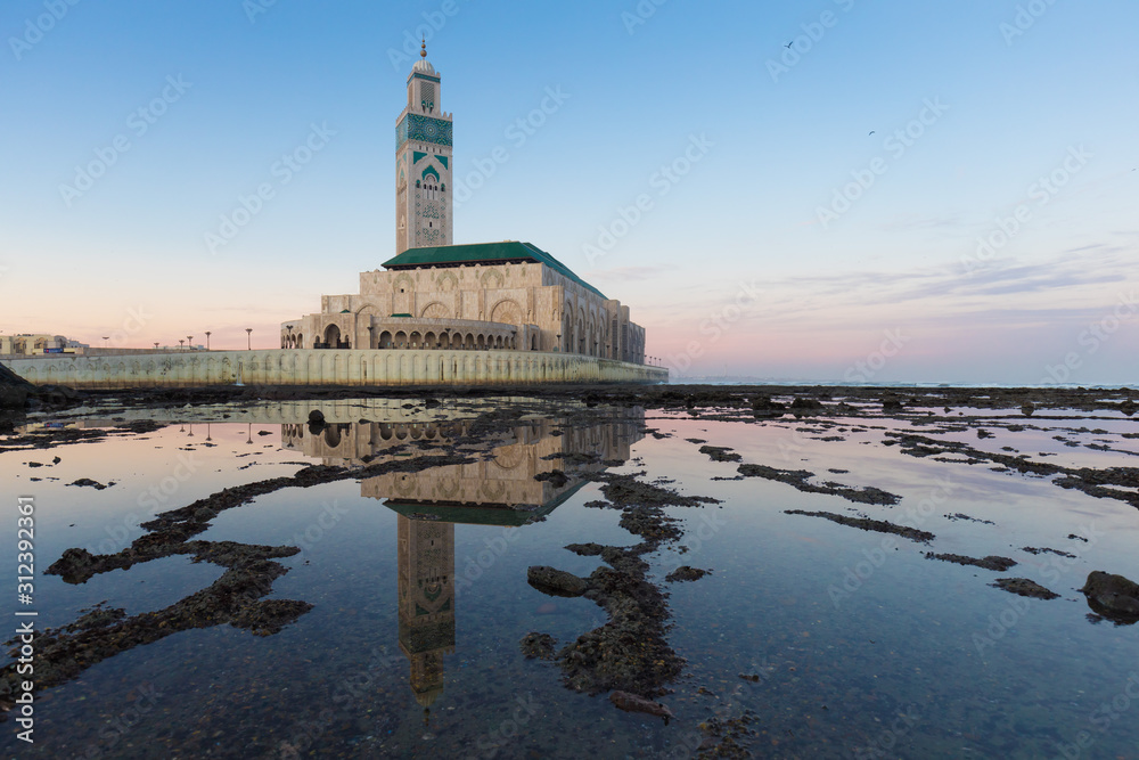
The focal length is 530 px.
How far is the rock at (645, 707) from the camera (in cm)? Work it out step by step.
Endpoints: (609, 695), (672, 716)
Physical size ≈ 36.1 cm
Apparent size = √((672 - 609)² + (716 - 695)²) = 66 px
Depth = focal length · physical size / apparent size = 530 · 36.1 / 66 = 289.9 cm
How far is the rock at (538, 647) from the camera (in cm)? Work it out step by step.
Endpoints: (519, 642), (556, 642)
Physical size ≈ 25.2 cm
Apparent size = 556 - 519 = 37 px
Depth = focal length · physical size / apparent size = 530 · 25.2 / 37 = 361.0 cm
